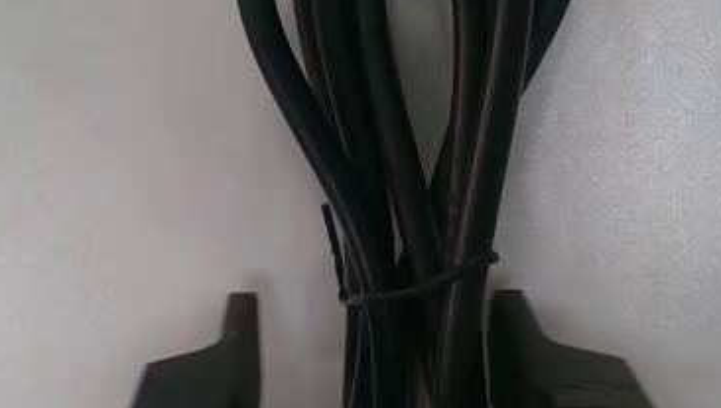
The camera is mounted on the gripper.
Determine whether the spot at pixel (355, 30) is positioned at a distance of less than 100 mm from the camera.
No.
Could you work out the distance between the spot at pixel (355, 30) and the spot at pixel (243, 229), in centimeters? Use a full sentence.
The distance separating the spot at pixel (355, 30) and the spot at pixel (243, 229) is roughly 5.6 cm.
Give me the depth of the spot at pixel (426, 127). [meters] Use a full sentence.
From where the picture was taken, the spot at pixel (426, 127) is about 0.176 m away.
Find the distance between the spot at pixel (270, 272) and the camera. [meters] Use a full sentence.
The spot at pixel (270, 272) sits 0.182 m from the camera.
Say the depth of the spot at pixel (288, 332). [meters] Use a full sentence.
Measured from the camera, the spot at pixel (288, 332) is 0.183 m away.
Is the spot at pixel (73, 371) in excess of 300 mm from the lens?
No.
